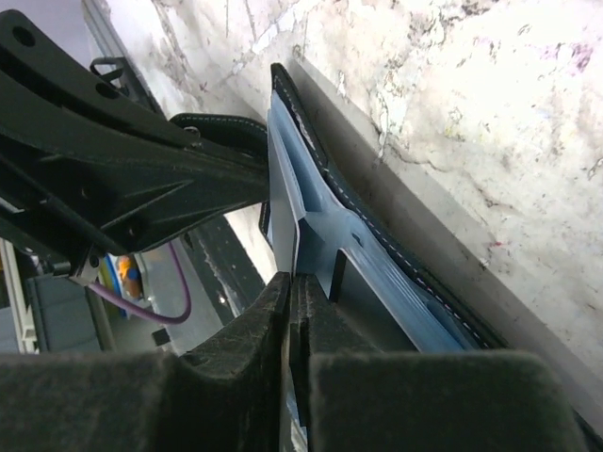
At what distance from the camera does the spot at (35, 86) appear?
15.6 cm
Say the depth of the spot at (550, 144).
8.6 cm
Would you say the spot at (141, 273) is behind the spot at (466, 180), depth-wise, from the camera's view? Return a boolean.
True
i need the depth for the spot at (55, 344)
185.6 cm
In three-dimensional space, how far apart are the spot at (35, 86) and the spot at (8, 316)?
229.3 cm
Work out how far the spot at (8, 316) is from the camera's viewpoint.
197.6 cm
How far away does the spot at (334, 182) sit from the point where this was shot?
12.1 cm
